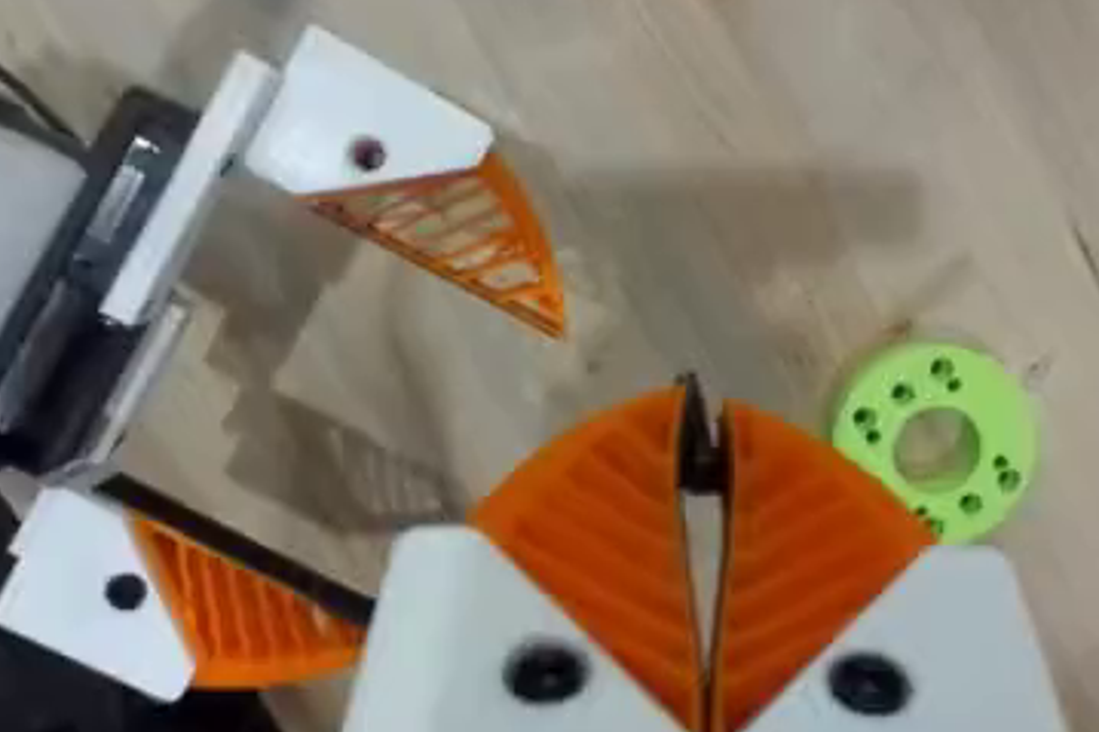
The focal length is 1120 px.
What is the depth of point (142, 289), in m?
0.254
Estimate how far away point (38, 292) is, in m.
0.247
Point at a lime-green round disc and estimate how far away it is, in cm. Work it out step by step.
Pixel: (916, 381)
Edge pixels: (867, 361), (1019, 494)
Size in pixels = √((1019 - 867)² + (494 - 361)²) = 202 px
Physical size ≈ 9.0 cm
Distance from the camera = focal length × physical size / size in pixels = 1120 × 9.0 / 202 = 49.9 cm
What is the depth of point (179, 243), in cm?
25.8
